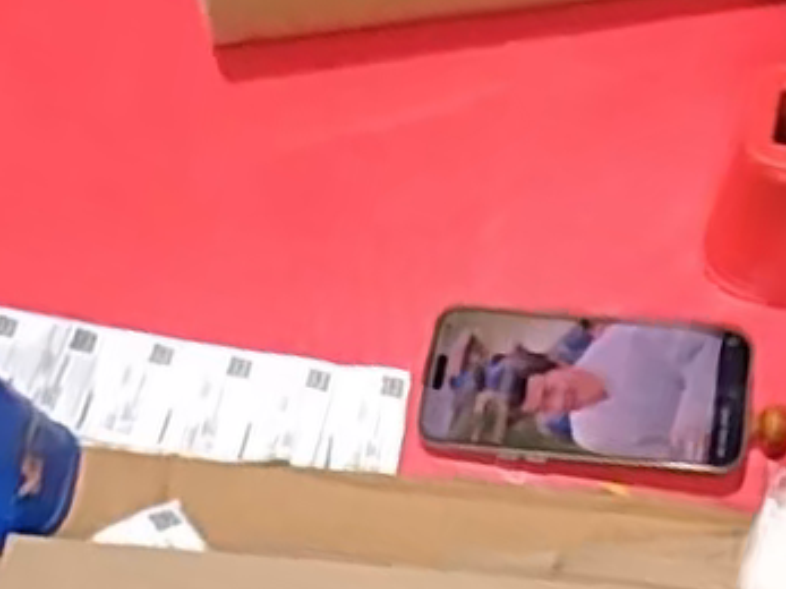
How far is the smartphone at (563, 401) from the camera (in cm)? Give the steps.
Opposite edges: (421, 380), (748, 401)
Real span across the line of sight ≈ 16.4 cm
Span in pixels = sqrt((748 - 421)^2 + (401 - 380)^2) = 328 px
Focal length ≈ 1350 px
Distance = focal length * real span / span in pixels = 1350 * 16.4 / 328 = 67.5 cm
